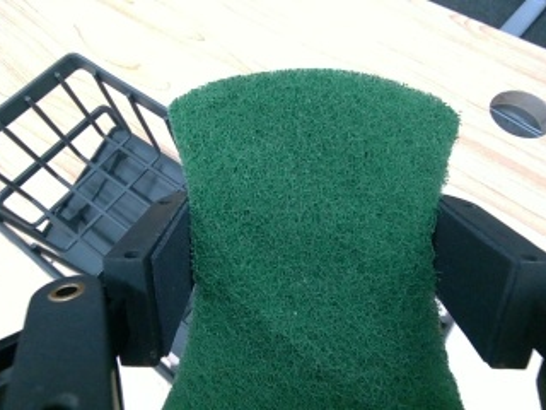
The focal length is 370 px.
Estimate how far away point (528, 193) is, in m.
0.270
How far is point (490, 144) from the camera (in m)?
0.290
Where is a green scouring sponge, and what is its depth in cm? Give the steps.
Pixel: (314, 147)
Edge pixels: (194, 240), (431, 239)
Span in pixels = sqrt((431 - 194)^2 + (240 - 239)^2) = 237 px
Actual span ≈ 5.4 cm
Depth = focal length * actual span / span in pixels = 370 * 5.4 / 237 = 8.4 cm
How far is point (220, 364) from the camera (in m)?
0.083
